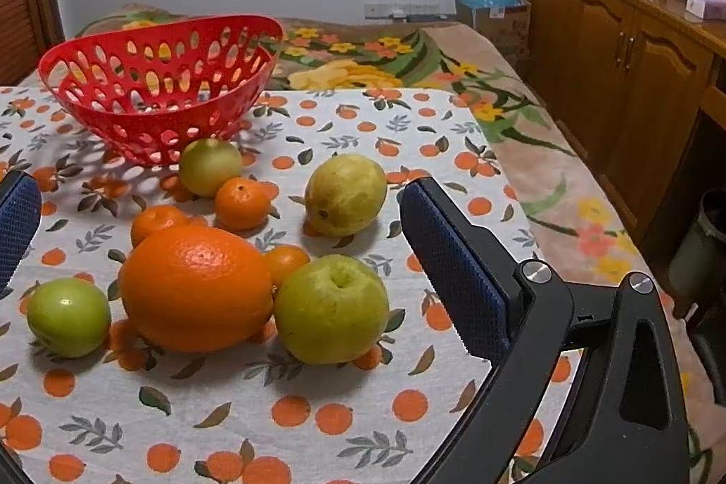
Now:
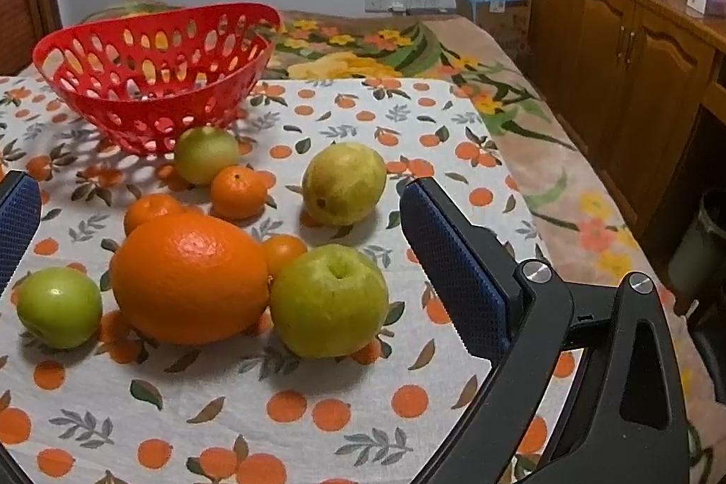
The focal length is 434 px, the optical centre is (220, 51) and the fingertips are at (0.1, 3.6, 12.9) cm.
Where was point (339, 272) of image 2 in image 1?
[340, 282]
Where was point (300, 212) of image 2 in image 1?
[303, 223]
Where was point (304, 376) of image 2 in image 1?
[307, 381]
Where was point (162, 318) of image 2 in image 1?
[169, 327]
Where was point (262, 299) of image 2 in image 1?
[266, 308]
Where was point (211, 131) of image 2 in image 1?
[215, 143]
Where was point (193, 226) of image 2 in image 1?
[199, 238]
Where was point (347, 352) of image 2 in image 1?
[349, 359]
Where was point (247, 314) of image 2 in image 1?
[252, 323]
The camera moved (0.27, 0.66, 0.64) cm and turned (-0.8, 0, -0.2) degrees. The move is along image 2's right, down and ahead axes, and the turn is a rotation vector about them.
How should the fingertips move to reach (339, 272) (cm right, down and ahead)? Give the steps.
Same point in image 1: (340, 282)
Lens distortion: too large to triangulate
Depth by eye ≈ 19.0 cm
Right of the camera ≈ 5.9 cm
Down from the camera ≈ 11.0 cm
From the fingertips = (right, down, depth) - fingertips = (5.9, 11.0, 19.0) - (0.1, 3.6, 12.9) = (5.8, 7.4, 6.1) cm
Would the fingertips close on that exact spot? no
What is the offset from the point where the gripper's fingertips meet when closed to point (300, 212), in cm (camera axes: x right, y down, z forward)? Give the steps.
Same point in image 1: (303, 223)
Lens distortion: small
Without the rotation = (303, 223) rotated by (0.8, 0, 0.2) degrees = (302, 216)
Shift in y = 216 - 212 = 4 px, too small to triangulate
Depth by eye ≈ 31.2 cm
Right of the camera ≈ 6.1 cm
Down from the camera ≈ 12.4 cm
From the fingertips = (right, down, depth) - fingertips = (6.1, 12.4, 31.2) - (0.1, 3.6, 12.9) = (6.0, 8.8, 18.3) cm
Would the fingertips close on that exact spot? no
